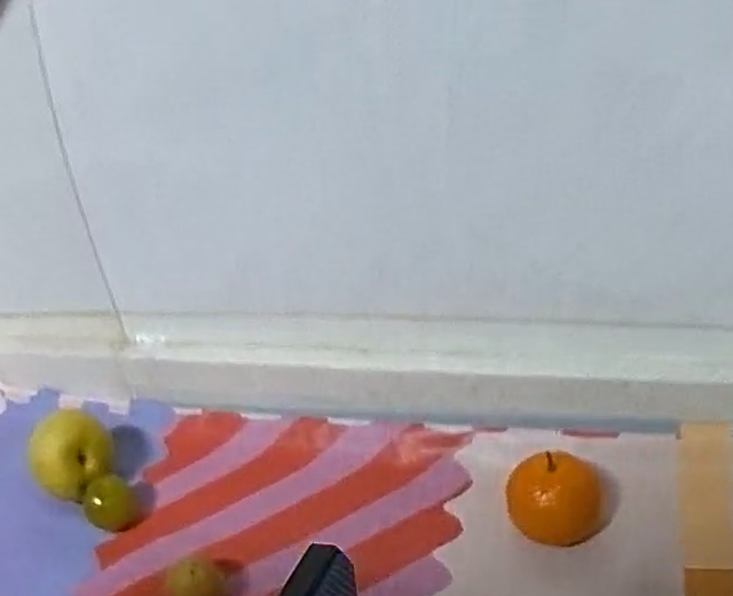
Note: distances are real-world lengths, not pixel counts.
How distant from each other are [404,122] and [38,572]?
11.09 inches

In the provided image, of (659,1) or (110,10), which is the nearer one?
(659,1)

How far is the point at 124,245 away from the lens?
0.37 m

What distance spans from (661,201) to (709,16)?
79 millimetres

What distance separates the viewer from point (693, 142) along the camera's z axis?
0.819ft

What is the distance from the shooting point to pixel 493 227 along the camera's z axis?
0.30m

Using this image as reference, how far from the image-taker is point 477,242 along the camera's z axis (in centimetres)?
30.5

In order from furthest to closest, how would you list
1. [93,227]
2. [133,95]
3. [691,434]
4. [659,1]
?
[93,227] > [133,95] > [691,434] > [659,1]

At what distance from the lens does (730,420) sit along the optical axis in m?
0.29

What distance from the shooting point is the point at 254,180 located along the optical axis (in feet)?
1.06

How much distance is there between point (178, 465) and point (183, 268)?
0.10m

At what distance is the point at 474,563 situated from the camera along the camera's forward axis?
279 mm

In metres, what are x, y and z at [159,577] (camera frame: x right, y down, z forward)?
(-0.103, 0.125, 0.305)

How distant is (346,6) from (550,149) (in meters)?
0.10

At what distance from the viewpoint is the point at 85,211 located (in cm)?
36.7

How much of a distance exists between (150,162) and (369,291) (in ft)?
0.42

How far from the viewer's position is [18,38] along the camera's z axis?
32.1cm

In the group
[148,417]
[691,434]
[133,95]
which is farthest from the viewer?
[148,417]

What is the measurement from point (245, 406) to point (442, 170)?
17.3 cm

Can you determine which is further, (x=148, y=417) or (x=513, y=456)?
(x=148, y=417)

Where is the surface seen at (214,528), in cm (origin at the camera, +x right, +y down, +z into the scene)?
(-7.7, 10.7, 32.4)

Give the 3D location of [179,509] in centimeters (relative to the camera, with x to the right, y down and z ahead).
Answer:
(-9.9, 10.3, 34.1)

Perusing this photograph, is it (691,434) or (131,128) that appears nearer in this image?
(691,434)
